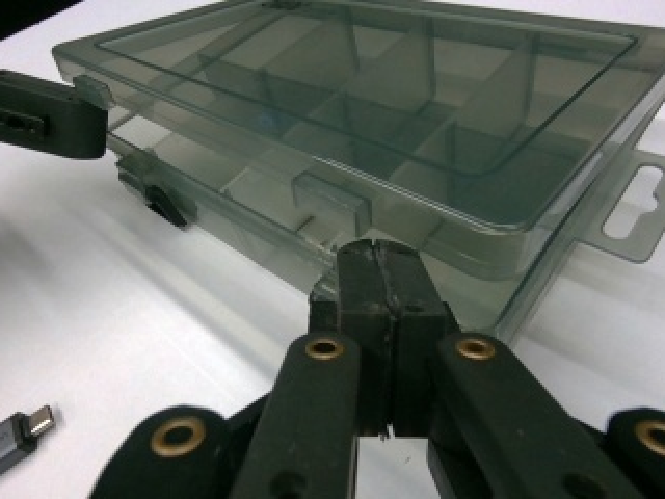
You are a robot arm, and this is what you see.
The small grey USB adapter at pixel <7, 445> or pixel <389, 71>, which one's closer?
It's the small grey USB adapter at pixel <7, 445>.
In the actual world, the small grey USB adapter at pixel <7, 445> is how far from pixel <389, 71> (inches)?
Just about 7.7 inches.
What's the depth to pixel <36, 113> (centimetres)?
Maybe 16.5 centimetres.
